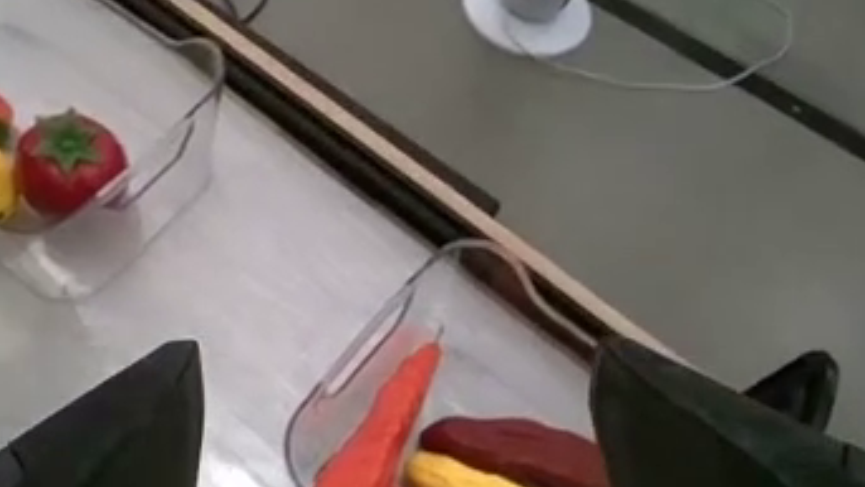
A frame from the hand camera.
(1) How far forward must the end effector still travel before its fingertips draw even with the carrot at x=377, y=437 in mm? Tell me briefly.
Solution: I'd say 278 mm.
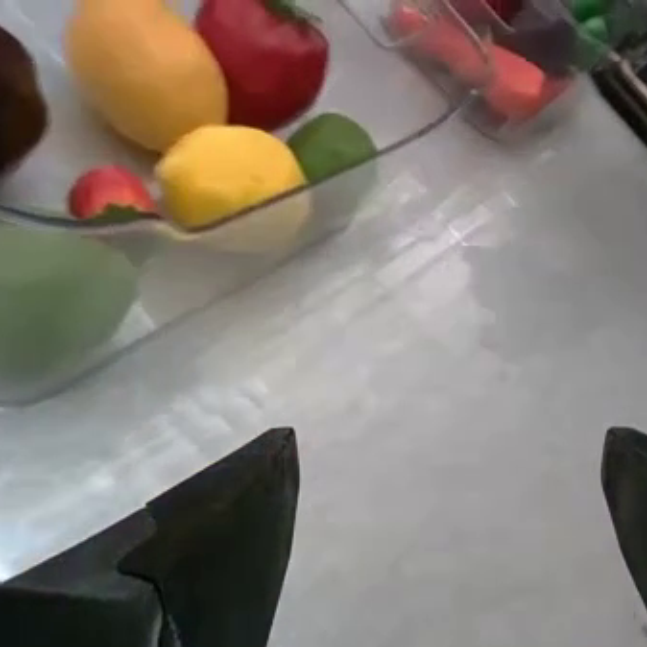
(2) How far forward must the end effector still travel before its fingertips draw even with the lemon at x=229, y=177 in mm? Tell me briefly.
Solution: I'd say 160 mm.
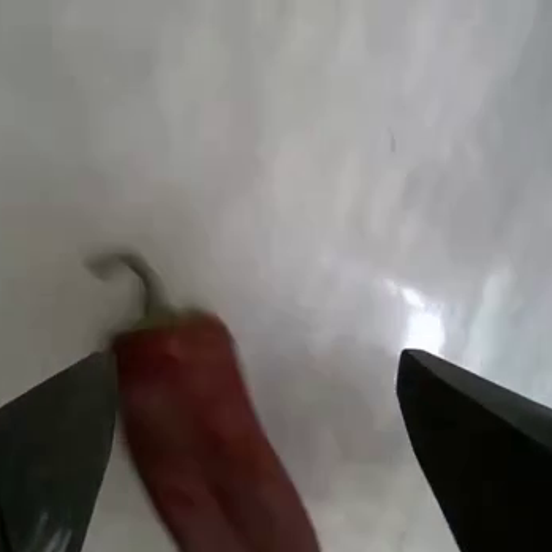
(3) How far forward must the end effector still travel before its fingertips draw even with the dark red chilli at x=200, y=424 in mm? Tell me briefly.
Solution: I'd say 12 mm.
